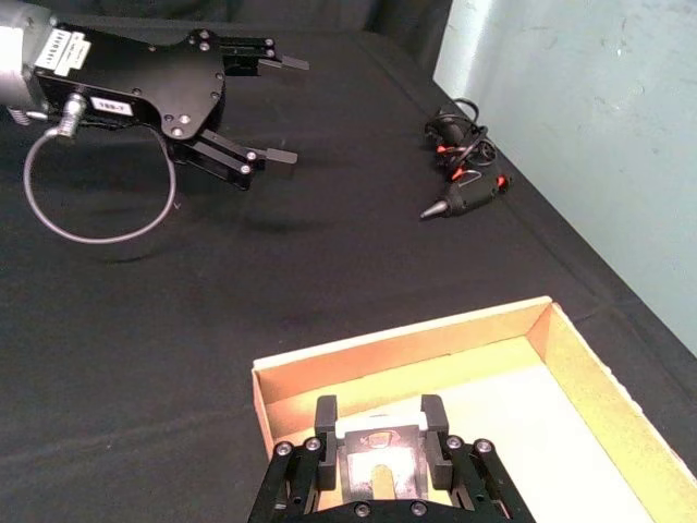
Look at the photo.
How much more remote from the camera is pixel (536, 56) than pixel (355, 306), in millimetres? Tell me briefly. Subtracting the depth of pixel (355, 306) from that of pixel (536, 56) gives 472 millimeters.
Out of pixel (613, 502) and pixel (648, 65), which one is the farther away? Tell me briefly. As for pixel (613, 502) and pixel (648, 65), the farther away is pixel (648, 65).
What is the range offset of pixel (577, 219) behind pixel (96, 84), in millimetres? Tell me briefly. Pixel (577, 219) is farther from the camera than pixel (96, 84) by 506 millimeters.
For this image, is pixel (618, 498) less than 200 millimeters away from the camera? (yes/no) No
